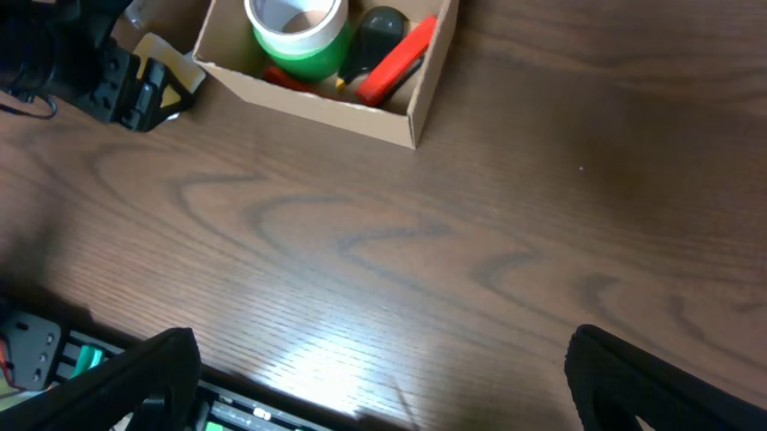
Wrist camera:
Figure out the distance from the fingertips to the box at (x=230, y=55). Roughly is fine. Tell me briefly.
Answer: About 35 centimetres.
